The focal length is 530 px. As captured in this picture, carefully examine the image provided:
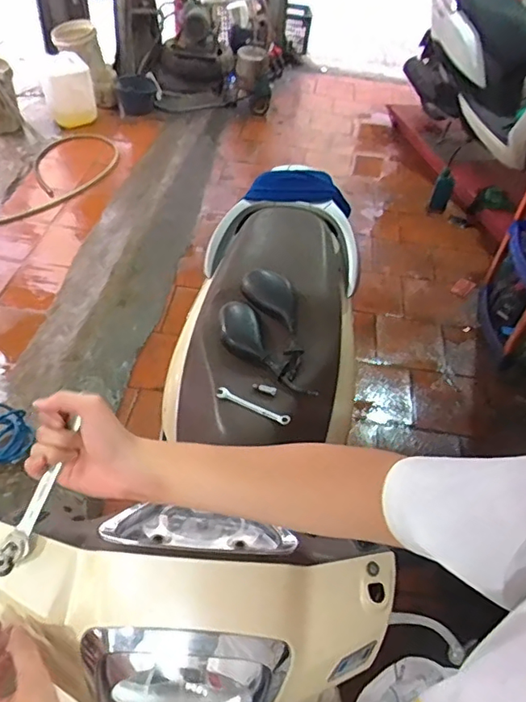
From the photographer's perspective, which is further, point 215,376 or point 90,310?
point 90,310

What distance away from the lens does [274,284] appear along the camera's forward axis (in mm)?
1162

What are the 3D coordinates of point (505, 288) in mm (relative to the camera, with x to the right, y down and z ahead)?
(1003, -259, 2181)

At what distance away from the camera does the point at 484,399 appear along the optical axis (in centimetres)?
181.5

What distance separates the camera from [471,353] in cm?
213.8

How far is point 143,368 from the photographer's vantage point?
82.37 inches

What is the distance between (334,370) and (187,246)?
5.858ft

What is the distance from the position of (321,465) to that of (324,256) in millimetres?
845

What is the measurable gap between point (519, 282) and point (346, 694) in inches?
74.93

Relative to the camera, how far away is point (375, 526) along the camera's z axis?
1.658 ft

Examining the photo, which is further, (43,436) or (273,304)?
(273,304)

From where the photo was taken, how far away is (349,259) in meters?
1.28

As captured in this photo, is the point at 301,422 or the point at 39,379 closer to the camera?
the point at 301,422

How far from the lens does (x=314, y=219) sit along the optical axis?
1.31 m

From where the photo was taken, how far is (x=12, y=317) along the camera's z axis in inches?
85.76

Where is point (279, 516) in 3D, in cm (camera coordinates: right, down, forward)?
(1.6, 16.2, 51.8)

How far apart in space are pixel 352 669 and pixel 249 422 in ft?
1.67

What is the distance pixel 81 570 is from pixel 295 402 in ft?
1.88

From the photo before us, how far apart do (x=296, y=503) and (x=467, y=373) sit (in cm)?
175.8

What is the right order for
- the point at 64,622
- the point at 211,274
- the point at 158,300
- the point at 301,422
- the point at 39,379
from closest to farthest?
the point at 64,622 < the point at 301,422 < the point at 211,274 < the point at 39,379 < the point at 158,300

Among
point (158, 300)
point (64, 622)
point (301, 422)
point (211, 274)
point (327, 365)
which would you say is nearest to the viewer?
point (64, 622)

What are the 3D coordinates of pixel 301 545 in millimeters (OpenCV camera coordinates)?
(41, 205, 557)

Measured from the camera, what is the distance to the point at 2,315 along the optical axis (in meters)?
2.18
